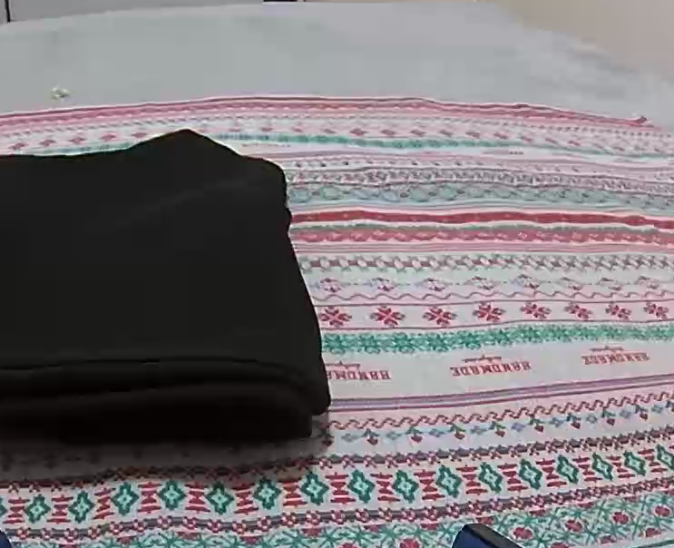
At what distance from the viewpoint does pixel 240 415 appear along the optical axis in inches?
10.12

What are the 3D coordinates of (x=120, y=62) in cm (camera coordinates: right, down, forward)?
(-28.7, -29.9, 86.9)

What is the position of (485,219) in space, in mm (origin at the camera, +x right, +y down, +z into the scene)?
(100, -38, 446)

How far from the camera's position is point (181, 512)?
0.223 metres

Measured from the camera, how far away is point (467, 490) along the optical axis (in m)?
0.244

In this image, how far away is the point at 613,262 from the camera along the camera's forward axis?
40.8cm

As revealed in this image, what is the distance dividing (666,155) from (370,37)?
1.868 feet

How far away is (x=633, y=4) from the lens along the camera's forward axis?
5.717ft

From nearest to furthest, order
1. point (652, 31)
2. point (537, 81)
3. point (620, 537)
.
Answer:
point (620, 537), point (537, 81), point (652, 31)

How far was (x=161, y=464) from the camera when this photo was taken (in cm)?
24.1

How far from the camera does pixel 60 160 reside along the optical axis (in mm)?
434

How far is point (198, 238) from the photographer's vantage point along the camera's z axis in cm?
33.9

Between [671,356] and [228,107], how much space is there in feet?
1.565

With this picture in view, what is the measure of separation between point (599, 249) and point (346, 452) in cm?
25.2

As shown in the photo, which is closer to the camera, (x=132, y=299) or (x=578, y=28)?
(x=132, y=299)

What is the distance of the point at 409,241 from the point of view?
0.410 m

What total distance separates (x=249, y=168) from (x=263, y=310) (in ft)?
0.593

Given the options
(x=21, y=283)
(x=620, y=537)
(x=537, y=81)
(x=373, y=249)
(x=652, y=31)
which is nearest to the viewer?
(x=620, y=537)

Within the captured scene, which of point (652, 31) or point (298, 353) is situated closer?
point (298, 353)

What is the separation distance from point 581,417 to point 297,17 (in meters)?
1.121

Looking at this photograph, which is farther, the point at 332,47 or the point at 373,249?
the point at 332,47

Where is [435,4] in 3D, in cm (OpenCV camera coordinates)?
(23.9, -62.0, 146.8)

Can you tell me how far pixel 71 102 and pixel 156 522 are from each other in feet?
1.916
